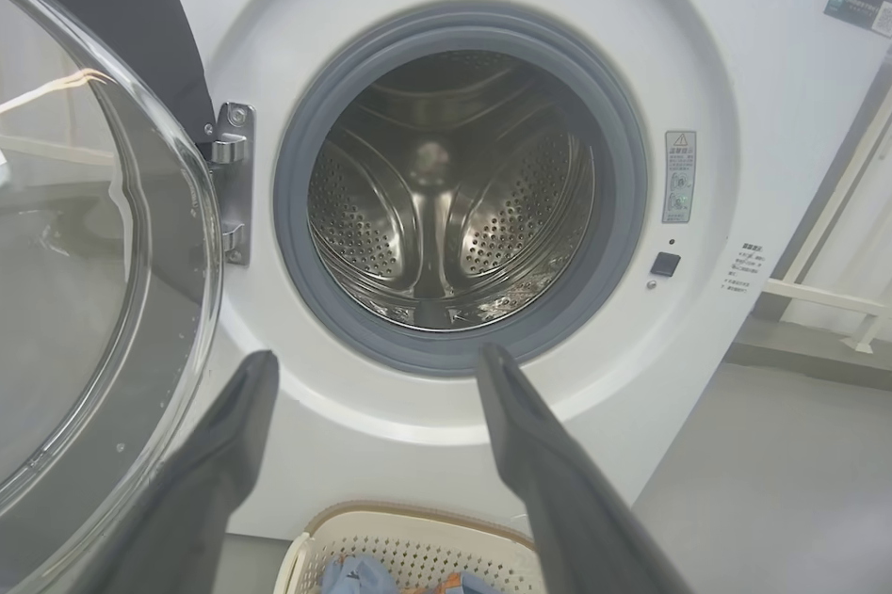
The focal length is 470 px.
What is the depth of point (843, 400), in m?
1.262
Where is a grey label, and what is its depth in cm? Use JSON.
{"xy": [680, 139], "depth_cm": 38.4}
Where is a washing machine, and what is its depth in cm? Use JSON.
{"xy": [358, 161], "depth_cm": 42.3}
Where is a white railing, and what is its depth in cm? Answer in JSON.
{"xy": [885, 309], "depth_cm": 134.9}
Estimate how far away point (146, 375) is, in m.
0.279
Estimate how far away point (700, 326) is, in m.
0.444
